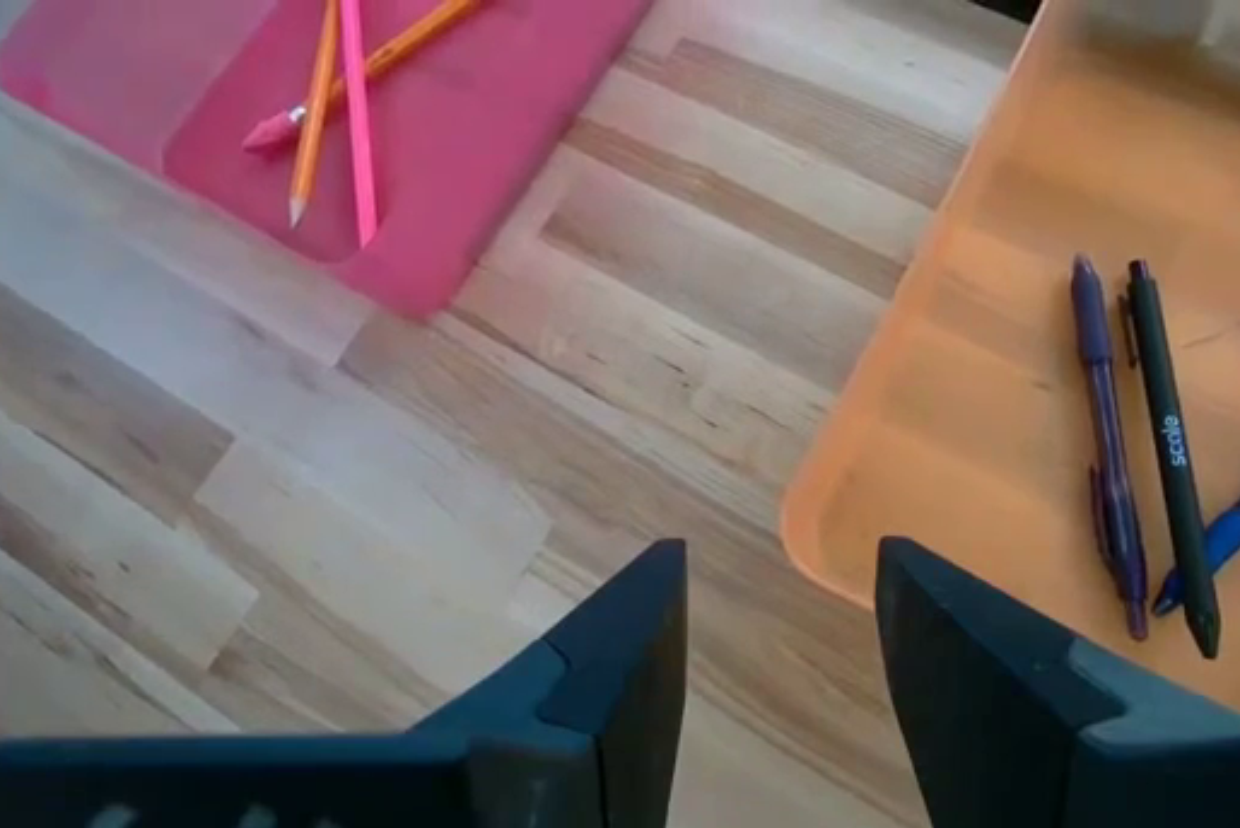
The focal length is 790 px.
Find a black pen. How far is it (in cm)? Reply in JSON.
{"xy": [1139, 305], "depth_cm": 29.1}
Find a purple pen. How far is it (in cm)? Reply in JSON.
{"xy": [1113, 496], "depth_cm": 27.5}
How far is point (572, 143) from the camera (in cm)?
34.1
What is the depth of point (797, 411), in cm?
30.4
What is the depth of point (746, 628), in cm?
28.5
